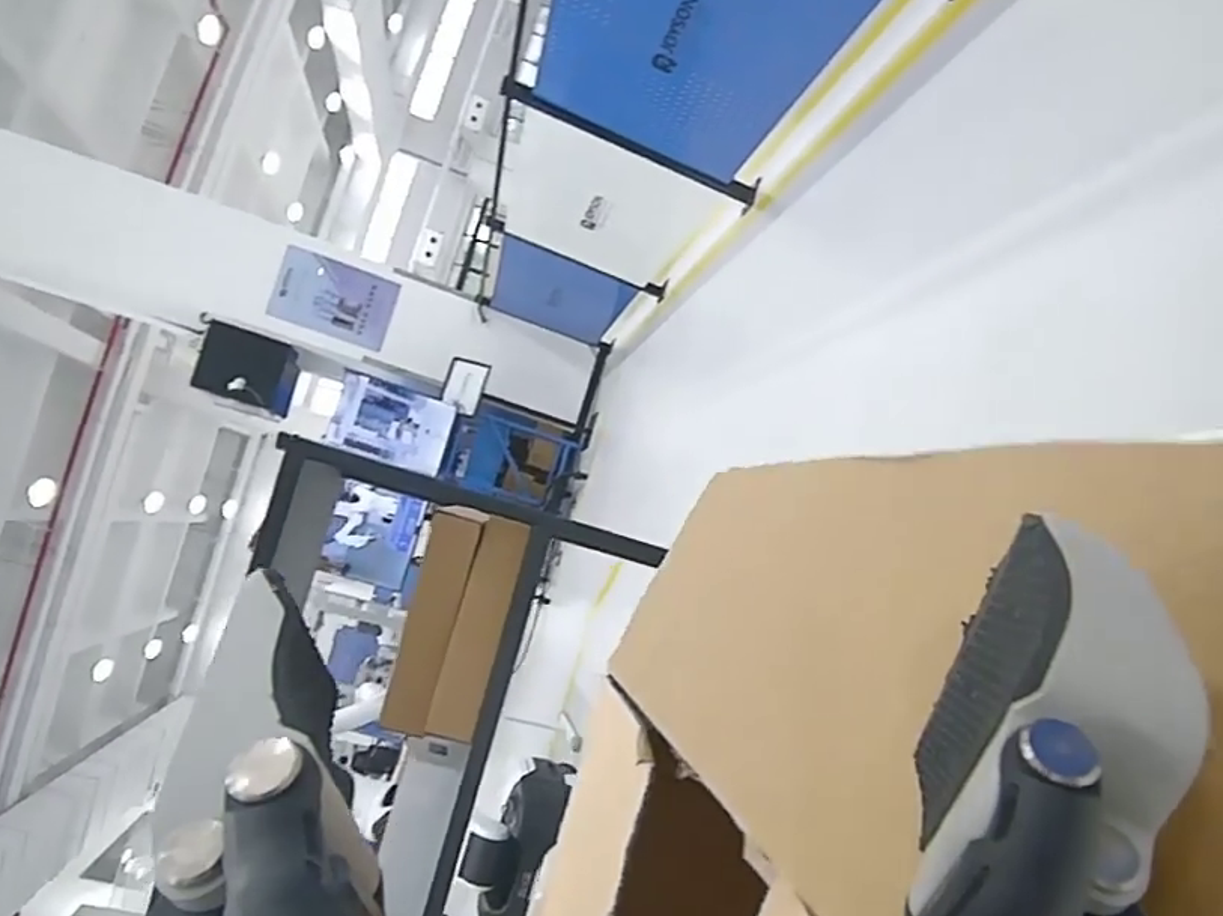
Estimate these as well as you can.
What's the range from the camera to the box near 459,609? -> Measured from the camera, the box near 459,609 is 93.0 cm away.
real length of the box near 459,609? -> The length of the box near 459,609 is about 27.9 cm.
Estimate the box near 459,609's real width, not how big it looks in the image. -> The box near 459,609 measures 12.0 cm across.
